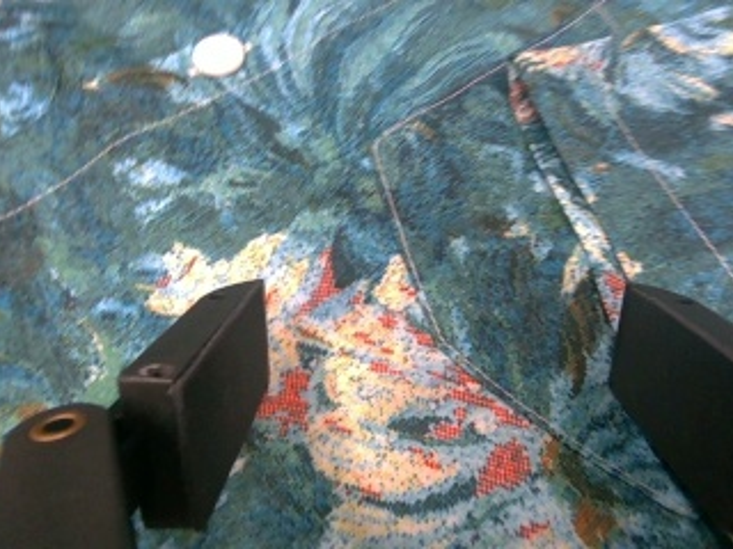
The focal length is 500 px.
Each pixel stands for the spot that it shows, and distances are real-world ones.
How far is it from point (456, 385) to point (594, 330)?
32 millimetres

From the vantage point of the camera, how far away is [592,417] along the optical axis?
91mm

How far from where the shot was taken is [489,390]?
0.369ft

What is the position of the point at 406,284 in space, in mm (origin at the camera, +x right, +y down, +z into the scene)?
(10, 3, 123)

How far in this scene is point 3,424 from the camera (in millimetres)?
120

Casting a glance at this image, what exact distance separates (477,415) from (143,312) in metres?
0.09

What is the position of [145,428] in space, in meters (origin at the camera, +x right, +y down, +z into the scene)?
(-0.029, 0.020, 0.067)

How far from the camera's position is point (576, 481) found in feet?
0.34

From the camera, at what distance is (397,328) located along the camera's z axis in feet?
0.39

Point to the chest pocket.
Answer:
(502, 264)

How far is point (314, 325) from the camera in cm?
12.0

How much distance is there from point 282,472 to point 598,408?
0.06m

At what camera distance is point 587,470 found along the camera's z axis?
9.6 cm

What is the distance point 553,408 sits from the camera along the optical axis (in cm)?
10.5
